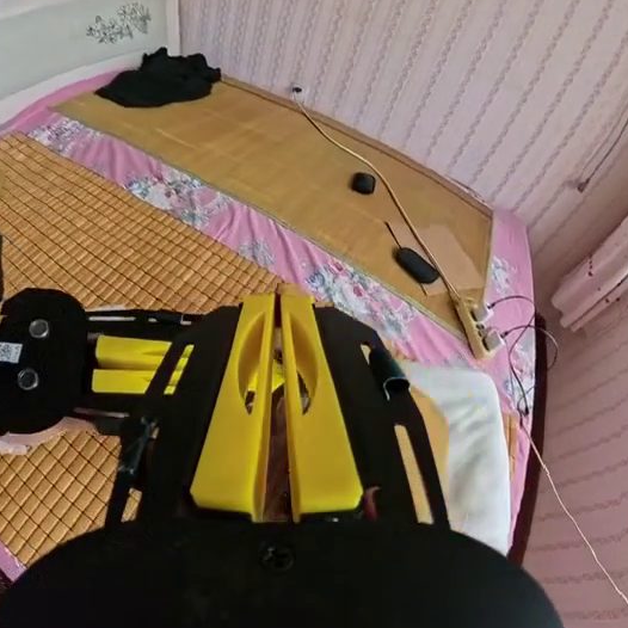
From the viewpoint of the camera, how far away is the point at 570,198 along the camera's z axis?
4.089 ft

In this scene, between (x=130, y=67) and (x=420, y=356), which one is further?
(x=130, y=67)

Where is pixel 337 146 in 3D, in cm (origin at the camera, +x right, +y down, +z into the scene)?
(10.6, -67.7, 126.8)

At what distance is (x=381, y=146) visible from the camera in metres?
1.40

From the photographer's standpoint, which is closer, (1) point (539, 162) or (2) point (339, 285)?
(2) point (339, 285)

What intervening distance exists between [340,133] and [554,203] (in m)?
1.04

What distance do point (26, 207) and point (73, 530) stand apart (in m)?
0.81

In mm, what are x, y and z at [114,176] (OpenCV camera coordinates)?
(-582, -403, 824)

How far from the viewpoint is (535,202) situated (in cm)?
134.5

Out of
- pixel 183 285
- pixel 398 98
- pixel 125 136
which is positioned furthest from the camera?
pixel 398 98

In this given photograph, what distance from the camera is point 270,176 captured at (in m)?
1.02

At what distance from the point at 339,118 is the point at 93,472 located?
5.330 feet

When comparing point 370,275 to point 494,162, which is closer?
point 370,275

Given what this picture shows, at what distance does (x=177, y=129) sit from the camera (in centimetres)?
103.7

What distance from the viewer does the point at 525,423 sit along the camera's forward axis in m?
0.81

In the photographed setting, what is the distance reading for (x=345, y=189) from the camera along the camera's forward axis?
110.5cm

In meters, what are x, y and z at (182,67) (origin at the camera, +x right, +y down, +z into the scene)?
(-0.582, -1.132, 1.212)

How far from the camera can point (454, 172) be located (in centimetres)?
142.6

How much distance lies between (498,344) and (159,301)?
866mm

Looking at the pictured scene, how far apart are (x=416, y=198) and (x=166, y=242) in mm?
922

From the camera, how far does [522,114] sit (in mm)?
1111

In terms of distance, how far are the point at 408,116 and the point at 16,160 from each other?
1.55 meters

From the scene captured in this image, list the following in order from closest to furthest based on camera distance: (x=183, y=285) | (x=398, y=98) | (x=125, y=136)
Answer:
(x=183, y=285) < (x=125, y=136) < (x=398, y=98)
